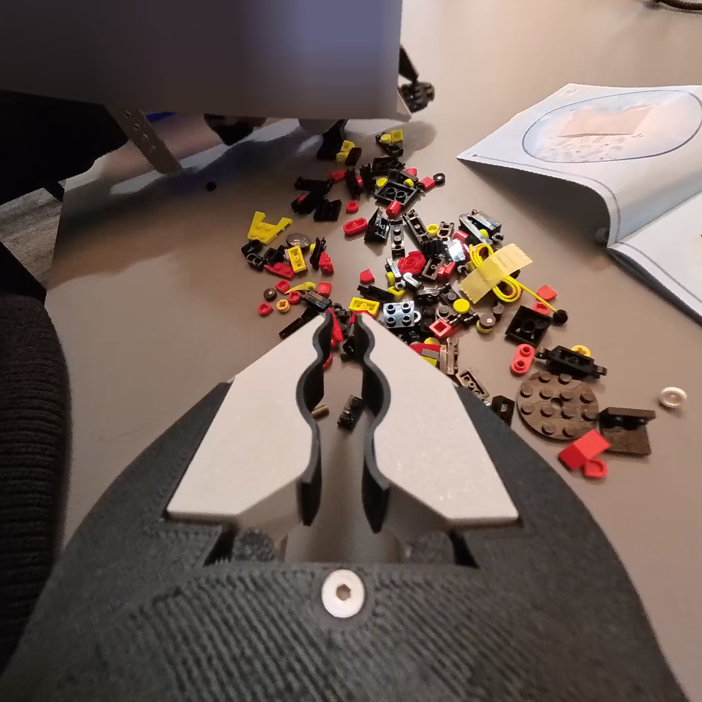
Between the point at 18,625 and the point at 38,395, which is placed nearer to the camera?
the point at 18,625

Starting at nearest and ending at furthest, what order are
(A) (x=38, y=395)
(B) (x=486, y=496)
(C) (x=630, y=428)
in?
(B) (x=486, y=496) < (C) (x=630, y=428) < (A) (x=38, y=395)

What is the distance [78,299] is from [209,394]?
24.0 cm

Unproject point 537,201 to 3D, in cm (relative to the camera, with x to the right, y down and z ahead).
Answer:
(11.1, -9.0, 21.4)

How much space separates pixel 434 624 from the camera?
0.048 m

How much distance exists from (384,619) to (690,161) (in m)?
0.250

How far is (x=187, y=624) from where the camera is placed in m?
0.047

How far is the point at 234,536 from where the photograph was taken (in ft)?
0.205

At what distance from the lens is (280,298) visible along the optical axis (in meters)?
0.221

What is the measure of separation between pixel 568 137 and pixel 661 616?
0.233 meters

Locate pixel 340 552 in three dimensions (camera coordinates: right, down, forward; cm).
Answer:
(-0.5, 8.5, 15.2)

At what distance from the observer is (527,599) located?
0.050 meters

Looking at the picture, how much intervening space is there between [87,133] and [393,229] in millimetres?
266

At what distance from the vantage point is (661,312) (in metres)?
0.171

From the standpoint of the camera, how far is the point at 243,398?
89 mm

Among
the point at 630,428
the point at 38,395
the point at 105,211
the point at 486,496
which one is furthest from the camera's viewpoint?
the point at 105,211

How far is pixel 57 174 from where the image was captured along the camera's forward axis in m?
0.298

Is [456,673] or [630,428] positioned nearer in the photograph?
[456,673]

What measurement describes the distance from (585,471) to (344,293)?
0.145m

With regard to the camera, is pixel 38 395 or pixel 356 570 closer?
pixel 356 570

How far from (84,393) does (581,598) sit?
0.847 feet

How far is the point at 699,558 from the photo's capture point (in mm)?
129

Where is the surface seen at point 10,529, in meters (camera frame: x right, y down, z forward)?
(-0.157, 0.082, 0.163)
